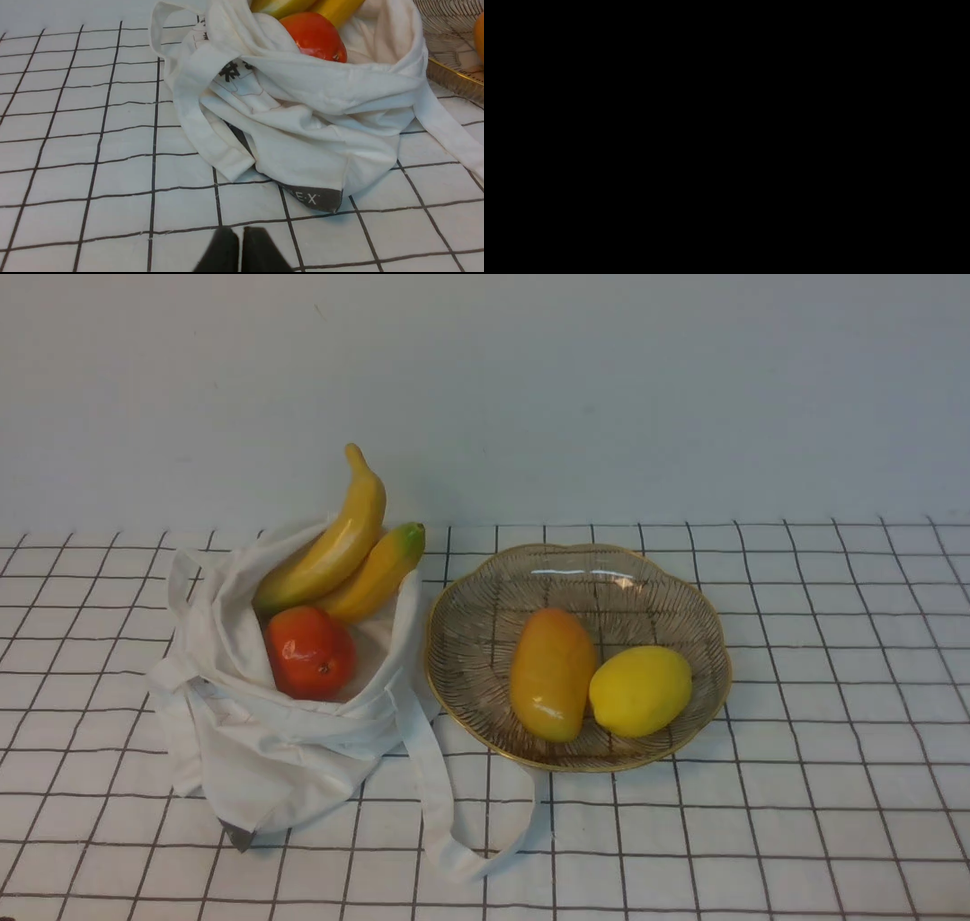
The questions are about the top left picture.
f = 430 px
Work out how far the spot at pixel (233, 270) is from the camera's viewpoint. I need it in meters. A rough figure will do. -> approximately 0.09 m
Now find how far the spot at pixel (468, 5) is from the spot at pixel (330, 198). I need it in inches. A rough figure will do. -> approximately 15 in
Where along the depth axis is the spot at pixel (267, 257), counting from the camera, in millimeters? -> approximately 95 mm
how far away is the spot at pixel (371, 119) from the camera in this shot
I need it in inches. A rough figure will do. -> approximately 13 in
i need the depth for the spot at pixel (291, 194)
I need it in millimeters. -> approximately 301 mm
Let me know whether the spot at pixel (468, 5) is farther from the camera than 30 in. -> no
